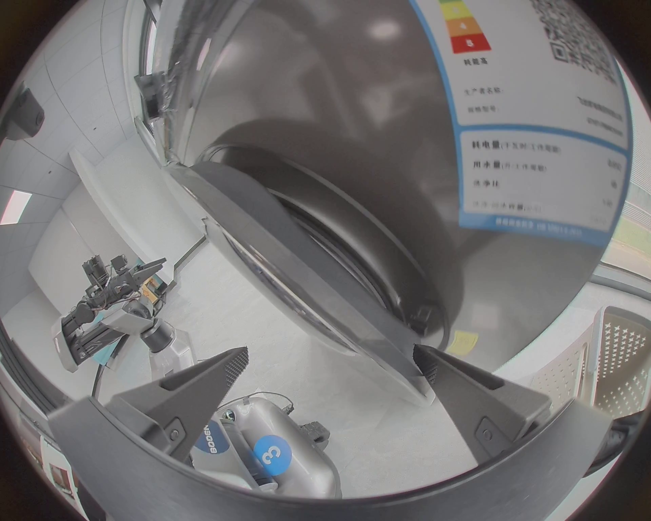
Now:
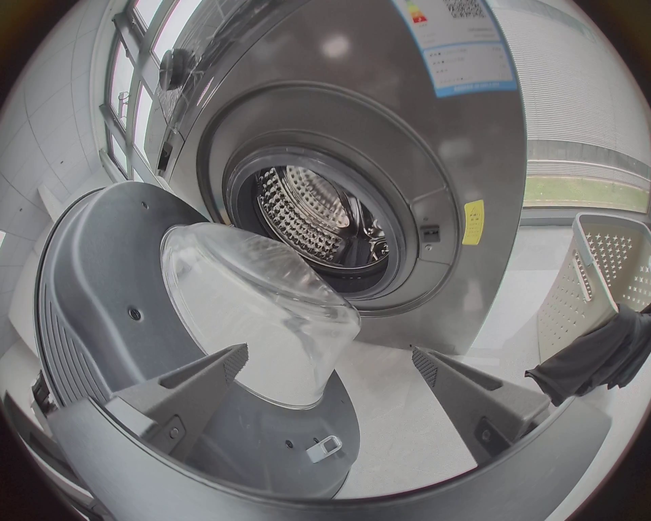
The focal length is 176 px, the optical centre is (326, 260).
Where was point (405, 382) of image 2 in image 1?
[383, 406]
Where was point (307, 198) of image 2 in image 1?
hidden
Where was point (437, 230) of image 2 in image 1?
[423, 328]
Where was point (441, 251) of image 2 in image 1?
[425, 343]
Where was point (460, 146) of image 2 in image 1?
[469, 289]
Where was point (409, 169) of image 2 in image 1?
[399, 281]
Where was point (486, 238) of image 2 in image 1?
[473, 355]
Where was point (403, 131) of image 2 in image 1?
[396, 249]
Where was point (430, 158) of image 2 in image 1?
[425, 284]
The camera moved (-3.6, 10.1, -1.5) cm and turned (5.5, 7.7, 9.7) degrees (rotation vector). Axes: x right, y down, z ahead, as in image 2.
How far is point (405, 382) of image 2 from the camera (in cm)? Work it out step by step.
Same point in image 1: (383, 406)
Lens distortion: too large to triangulate
Depth ≈ 43.1 cm
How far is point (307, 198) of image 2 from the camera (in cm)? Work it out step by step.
Same point in image 1: hidden, so can't triangulate
Depth ≈ 57.1 cm
